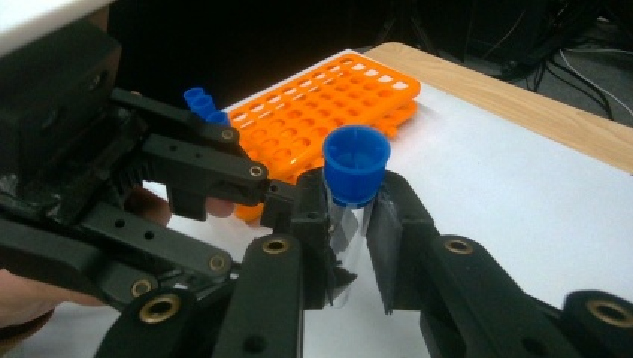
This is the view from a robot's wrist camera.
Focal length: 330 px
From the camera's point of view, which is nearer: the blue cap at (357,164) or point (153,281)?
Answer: The blue cap at (357,164)
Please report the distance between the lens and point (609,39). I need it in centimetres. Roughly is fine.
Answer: 154 centimetres
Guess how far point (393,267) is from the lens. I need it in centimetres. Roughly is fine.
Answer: 8 centimetres
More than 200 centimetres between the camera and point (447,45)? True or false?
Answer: False
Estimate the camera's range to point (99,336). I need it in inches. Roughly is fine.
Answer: 10 inches
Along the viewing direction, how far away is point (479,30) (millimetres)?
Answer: 1327 millimetres
